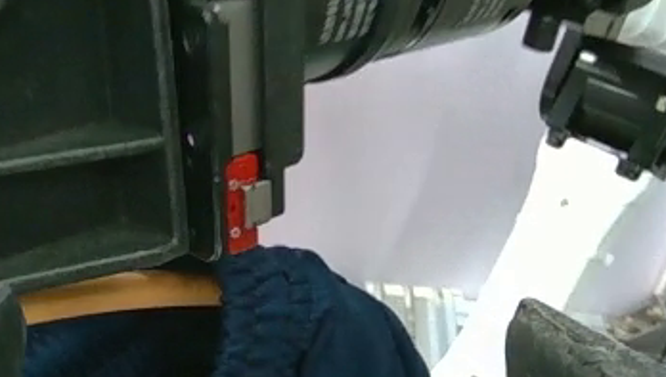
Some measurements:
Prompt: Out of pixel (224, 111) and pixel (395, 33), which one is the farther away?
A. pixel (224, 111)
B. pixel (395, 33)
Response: B

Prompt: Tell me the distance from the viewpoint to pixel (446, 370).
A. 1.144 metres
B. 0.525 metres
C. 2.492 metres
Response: B

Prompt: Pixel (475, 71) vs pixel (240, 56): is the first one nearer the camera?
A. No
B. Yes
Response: A

